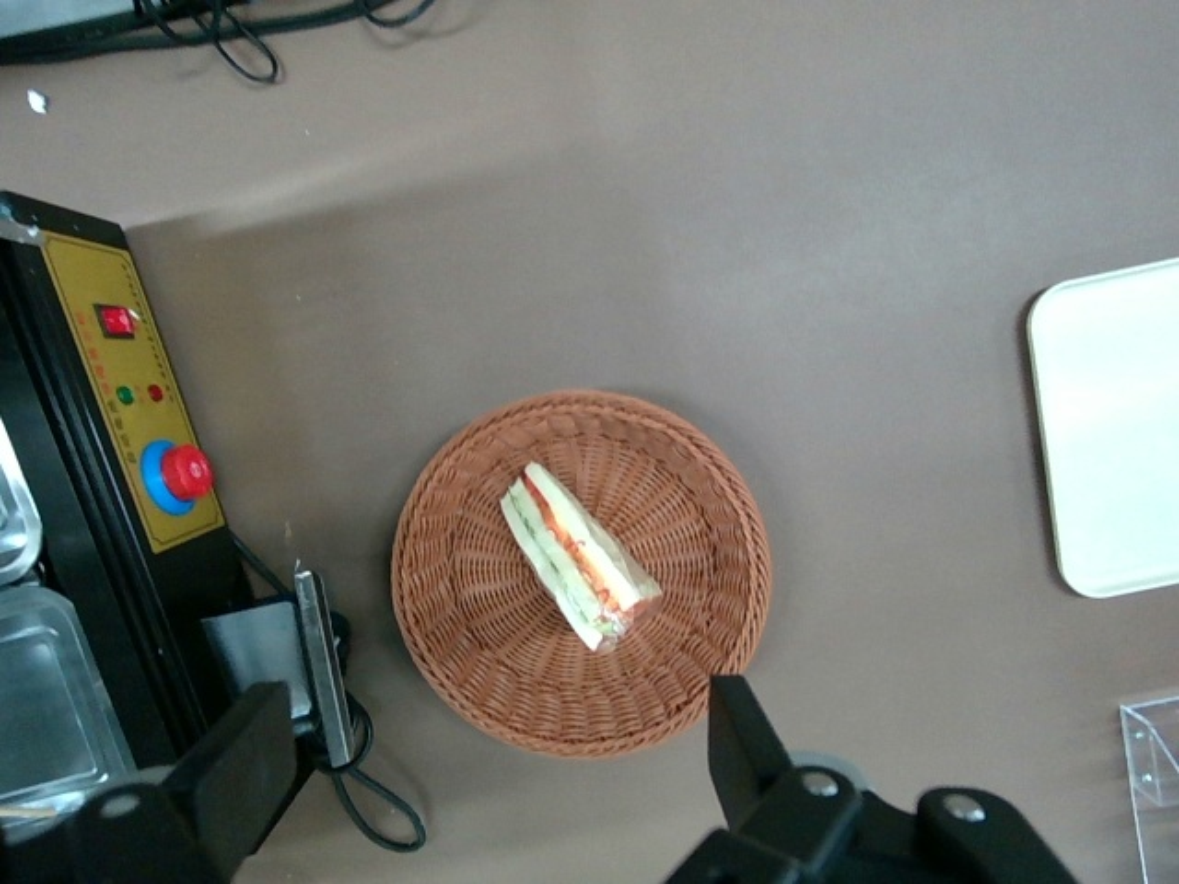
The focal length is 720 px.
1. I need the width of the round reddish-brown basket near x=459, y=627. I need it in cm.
29.3 centimetres.
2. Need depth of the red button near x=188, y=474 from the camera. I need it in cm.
52.8 centimetres.
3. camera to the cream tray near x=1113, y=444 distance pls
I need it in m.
0.585 metres.
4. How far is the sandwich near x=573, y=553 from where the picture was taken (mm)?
505 millimetres.
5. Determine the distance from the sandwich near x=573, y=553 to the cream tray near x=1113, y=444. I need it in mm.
456 millimetres.
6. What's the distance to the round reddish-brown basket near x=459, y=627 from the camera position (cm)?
59.8 centimetres.
